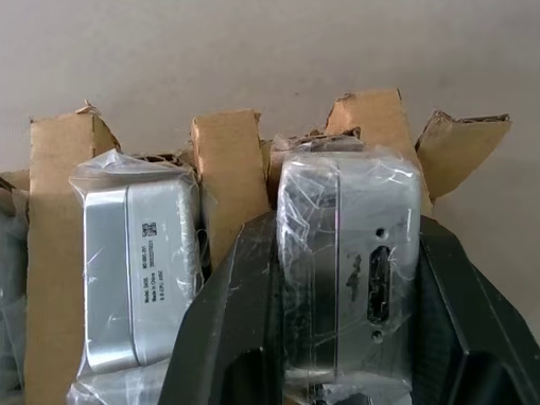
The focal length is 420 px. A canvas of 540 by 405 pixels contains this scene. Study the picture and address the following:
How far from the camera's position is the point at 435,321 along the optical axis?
6.4cm

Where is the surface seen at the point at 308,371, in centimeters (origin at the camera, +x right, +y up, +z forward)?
(0.7, -3.0, 7.4)

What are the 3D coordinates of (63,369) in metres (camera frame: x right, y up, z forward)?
(-0.044, -0.036, 0.092)

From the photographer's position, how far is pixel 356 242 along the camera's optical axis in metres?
0.07

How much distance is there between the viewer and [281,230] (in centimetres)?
7.3

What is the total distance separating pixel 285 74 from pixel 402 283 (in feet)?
0.38

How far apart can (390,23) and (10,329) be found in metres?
0.17

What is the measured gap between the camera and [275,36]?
0.567 feet

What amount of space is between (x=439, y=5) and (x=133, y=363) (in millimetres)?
188

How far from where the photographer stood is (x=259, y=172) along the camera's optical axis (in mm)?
108

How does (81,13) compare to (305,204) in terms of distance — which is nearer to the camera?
(305,204)

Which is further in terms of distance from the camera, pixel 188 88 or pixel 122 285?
pixel 188 88

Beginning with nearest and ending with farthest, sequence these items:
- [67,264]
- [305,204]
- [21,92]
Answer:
[305,204], [67,264], [21,92]

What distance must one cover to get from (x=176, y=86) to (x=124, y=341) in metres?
0.10

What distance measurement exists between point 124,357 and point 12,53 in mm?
136

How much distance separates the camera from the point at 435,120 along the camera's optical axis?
0.12 metres

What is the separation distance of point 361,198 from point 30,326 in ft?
0.25

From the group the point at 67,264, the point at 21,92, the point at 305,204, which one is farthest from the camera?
the point at 21,92

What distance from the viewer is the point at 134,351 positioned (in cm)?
8.7

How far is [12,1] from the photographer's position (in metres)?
0.17

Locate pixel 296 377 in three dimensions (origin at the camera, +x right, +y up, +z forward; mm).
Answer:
(5, -31, 75)

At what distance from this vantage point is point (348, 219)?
0.07 meters

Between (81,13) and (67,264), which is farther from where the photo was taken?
(81,13)
